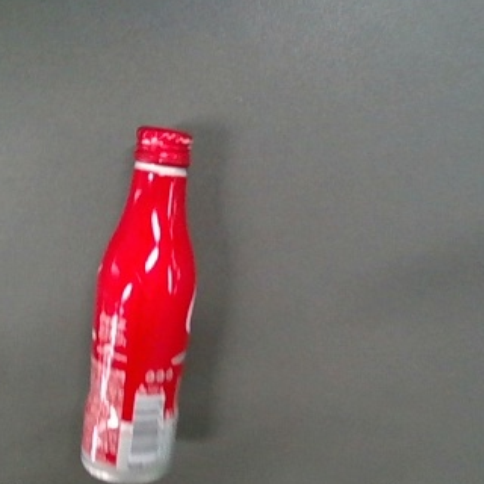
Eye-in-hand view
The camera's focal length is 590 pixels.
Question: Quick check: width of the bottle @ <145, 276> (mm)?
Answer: Somewhere near 48 mm.

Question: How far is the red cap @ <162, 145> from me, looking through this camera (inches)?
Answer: The camera is 10.8 in from the red cap @ <162, 145>.

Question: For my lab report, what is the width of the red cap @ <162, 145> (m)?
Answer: Something like 0.017 m.

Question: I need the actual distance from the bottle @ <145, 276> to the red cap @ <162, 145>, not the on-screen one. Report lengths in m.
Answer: Close to 0.062 m.

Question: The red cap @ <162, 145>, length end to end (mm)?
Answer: Approximately 25 mm.

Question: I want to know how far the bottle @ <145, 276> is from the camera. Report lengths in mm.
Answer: Approximately 284 mm.

